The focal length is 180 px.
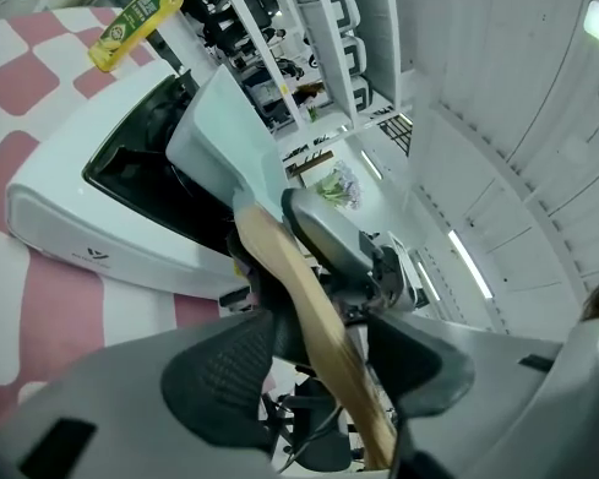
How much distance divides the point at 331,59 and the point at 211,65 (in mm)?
874

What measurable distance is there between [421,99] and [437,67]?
0.46m

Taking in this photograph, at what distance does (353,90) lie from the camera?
3.694ft

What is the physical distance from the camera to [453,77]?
47.52 inches

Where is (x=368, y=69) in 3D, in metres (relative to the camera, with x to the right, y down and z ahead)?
(0.595, -1.580, 1.228)

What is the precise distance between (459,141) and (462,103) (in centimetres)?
55.0

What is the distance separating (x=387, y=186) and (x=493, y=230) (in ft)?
10.24

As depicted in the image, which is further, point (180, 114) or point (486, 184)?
point (486, 184)

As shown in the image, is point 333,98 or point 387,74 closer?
point 387,74

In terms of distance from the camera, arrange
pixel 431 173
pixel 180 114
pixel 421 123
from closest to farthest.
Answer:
pixel 180 114 < pixel 421 123 < pixel 431 173

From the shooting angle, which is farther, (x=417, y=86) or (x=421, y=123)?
(x=421, y=123)

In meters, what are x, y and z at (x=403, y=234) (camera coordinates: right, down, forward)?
(2.643, -0.091, 4.259)

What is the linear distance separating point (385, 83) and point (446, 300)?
17.326 ft

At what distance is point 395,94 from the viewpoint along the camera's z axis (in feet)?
3.69

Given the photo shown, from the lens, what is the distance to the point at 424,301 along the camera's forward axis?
188.95 inches

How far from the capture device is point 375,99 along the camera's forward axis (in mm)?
1413

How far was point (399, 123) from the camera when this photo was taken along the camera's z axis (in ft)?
13.12

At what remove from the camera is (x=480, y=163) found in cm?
155.4

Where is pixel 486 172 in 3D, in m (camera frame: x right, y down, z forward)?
(2.312, -0.803, 1.519)

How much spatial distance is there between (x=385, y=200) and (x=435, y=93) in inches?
125.53

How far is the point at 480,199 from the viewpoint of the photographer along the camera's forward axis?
1.83m

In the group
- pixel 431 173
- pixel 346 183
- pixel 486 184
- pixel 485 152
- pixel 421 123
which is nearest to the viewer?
pixel 346 183

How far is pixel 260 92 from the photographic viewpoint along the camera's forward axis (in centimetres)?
367.8
